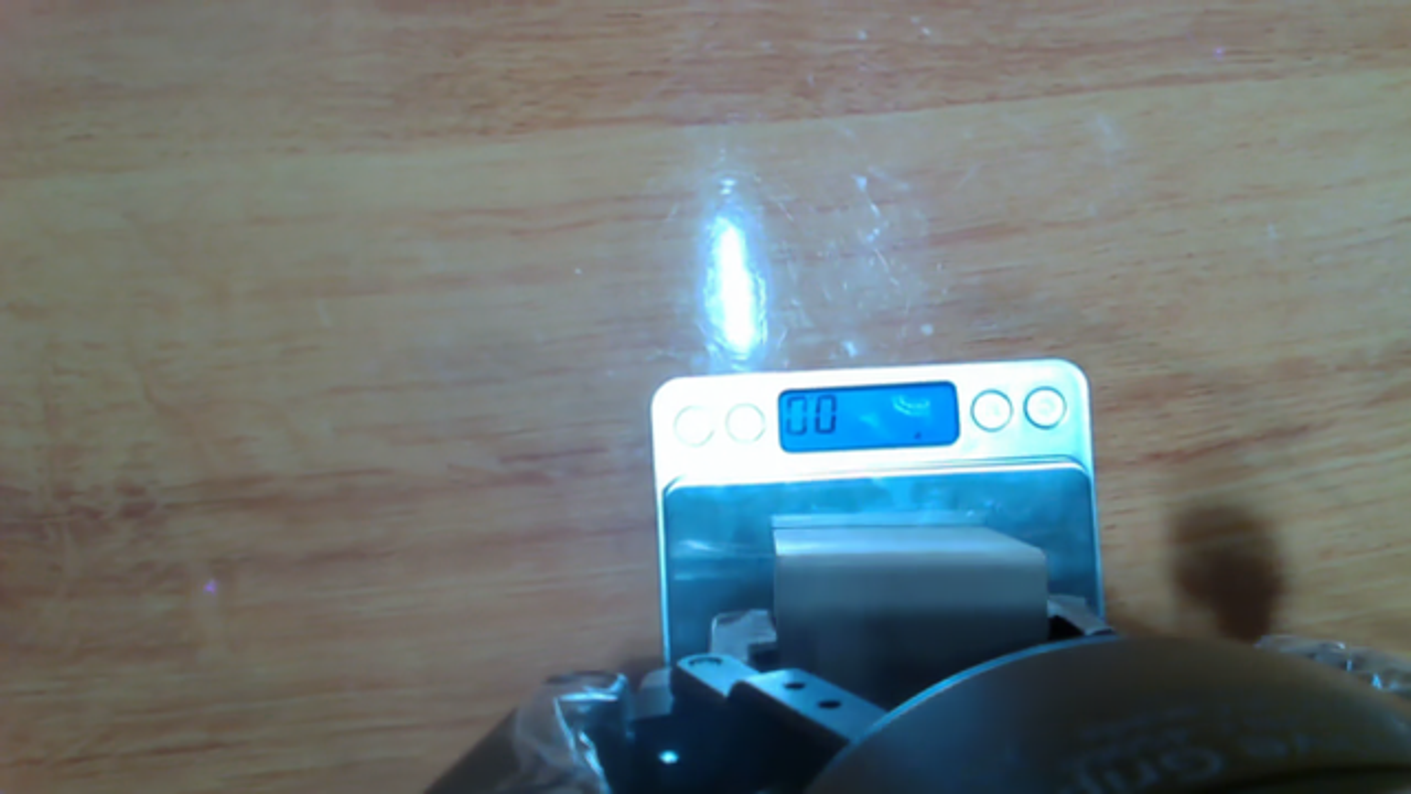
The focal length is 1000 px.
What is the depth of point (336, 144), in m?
0.261
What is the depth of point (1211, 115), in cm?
25.2
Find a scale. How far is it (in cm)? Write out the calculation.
Pixel: (938, 448)
Opposite edges: (657, 521), (1095, 491)
Size in pixels = sqrt((1095 - 657)^2 + (521 - 491)^2) = 439 px
True size ≈ 10.5 cm
Depth = focal length * true size / size in pixels = 1000 * 10.5 / 439 = 23.9 cm
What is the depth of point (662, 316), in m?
0.256
